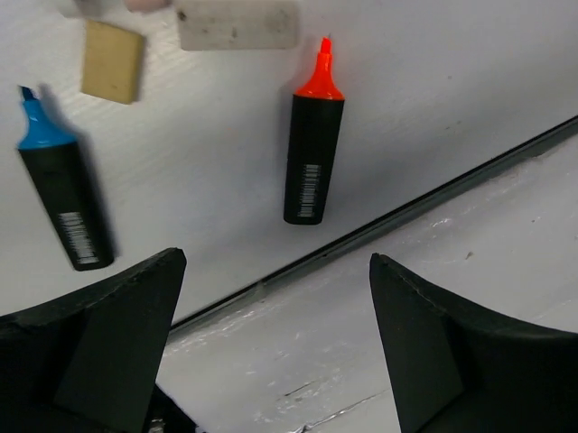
Relative to the gripper, is the barcode at 312,170 on the left?
Answer: no
Would the gripper still be short of the barcode at 312,170 after advancing 10 cm in the direction it points?
Answer: no
Must the end effector translate rightward to align with the orange cap?
Answer: yes
How far past the fingertips, in the pointing direction, is the orange cap?
Answer: about 8.4 cm
